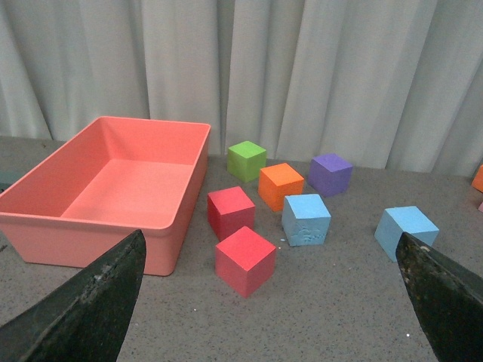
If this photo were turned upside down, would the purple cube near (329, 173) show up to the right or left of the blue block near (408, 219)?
right
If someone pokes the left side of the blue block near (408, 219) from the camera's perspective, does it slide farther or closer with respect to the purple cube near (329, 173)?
farther
